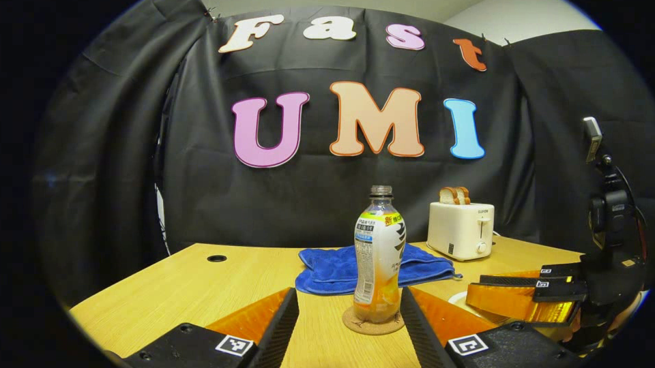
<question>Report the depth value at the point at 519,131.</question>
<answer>27.7 inches</answer>
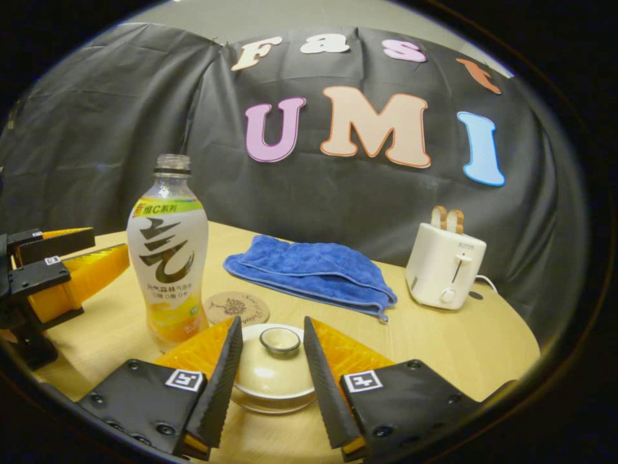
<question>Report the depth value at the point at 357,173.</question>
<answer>25.5 inches</answer>
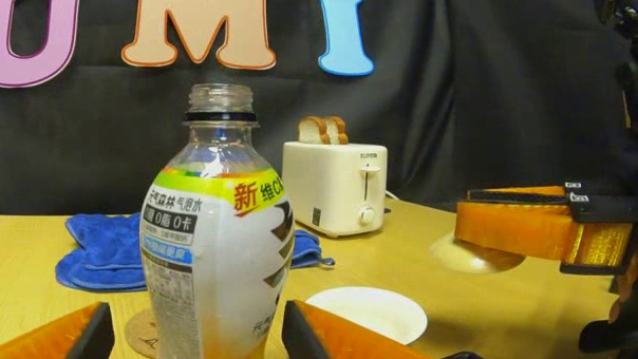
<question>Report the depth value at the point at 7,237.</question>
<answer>13.3 inches</answer>
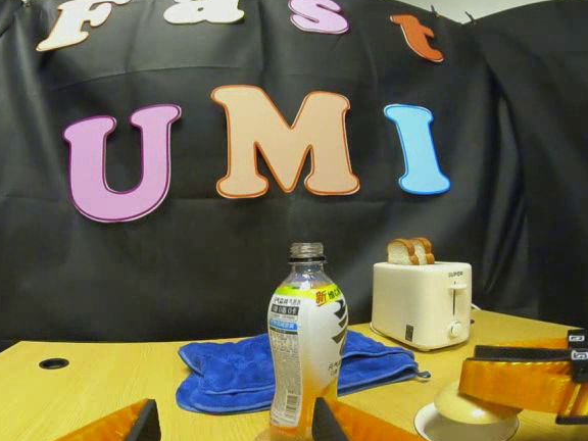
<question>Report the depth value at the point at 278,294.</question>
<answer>9.1 inches</answer>
